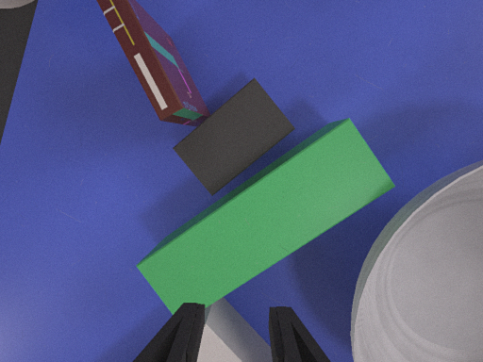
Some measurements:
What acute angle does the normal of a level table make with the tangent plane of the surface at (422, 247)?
90 deg
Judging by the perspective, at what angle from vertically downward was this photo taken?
9 deg
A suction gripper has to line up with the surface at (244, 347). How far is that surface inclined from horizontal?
90 deg
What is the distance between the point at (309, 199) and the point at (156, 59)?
9 cm
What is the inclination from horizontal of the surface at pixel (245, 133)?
0 deg
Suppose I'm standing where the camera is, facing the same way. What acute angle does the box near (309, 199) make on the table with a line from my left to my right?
36 deg
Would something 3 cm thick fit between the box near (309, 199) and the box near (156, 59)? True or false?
true
